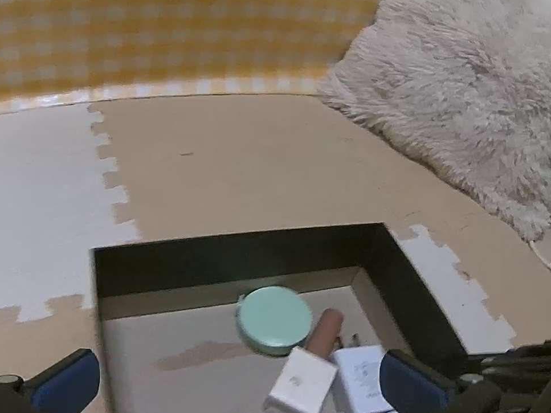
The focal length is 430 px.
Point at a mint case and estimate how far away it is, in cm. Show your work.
Pixel: (276, 320)
Endpoints: (242, 340), (303, 299)
Span in pixels = √((303 − 242)² + (340 − 299)²) = 73 px
True span ≈ 5.1 cm
Distance = focal length × true span / span in pixels = 430 × 5.1 / 73 = 30.0 cm
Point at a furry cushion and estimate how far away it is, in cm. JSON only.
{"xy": [492, 84], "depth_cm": 39.6}
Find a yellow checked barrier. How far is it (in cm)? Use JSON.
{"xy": [70, 15], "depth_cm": 36.4}
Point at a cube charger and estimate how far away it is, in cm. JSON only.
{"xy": [301, 385], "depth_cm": 23.9}
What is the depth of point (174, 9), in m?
0.404
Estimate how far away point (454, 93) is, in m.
0.422
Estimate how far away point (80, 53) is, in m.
0.414
